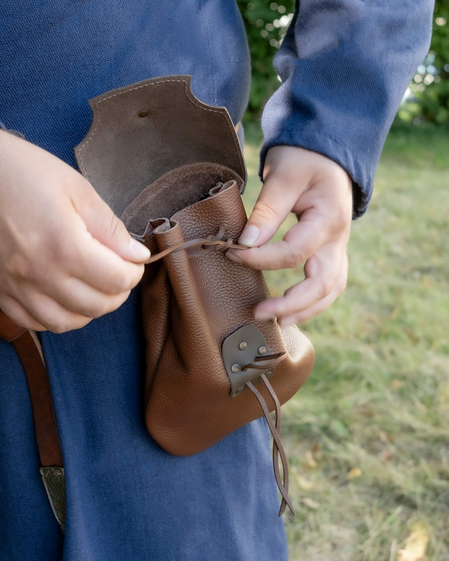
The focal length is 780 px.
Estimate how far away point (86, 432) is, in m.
0.664
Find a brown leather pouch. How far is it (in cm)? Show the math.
Location: (192, 268)
Opposite edges: (142, 83), (283, 507)
Size in pixels = √((283 - 142)² + (507 - 83)²) = 447 px
True size ≈ 36.5 cm
Depth = focal length × true size / size in pixels = 780 × 36.5 / 447 = 63.7 cm
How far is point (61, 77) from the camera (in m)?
0.609
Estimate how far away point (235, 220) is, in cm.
63.3
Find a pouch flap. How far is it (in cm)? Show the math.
Location: (153, 138)
Opposite edges: (76, 156), (229, 119)
Size in pixels = √((229 - 76)² + (156 - 119)²) = 157 px
True size ≈ 12.5 cm
Depth = focal length × true size / size in pixels = 780 × 12.5 / 157 = 62.1 cm
